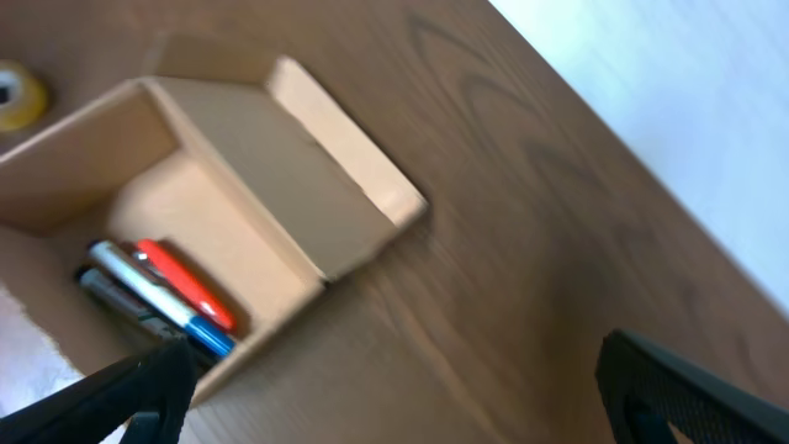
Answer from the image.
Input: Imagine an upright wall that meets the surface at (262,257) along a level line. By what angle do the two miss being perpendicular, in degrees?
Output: 2
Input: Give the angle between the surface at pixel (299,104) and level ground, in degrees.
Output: 36
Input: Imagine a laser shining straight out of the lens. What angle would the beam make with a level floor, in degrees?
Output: 71
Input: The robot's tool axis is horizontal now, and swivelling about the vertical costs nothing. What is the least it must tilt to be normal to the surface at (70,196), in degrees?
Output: 0
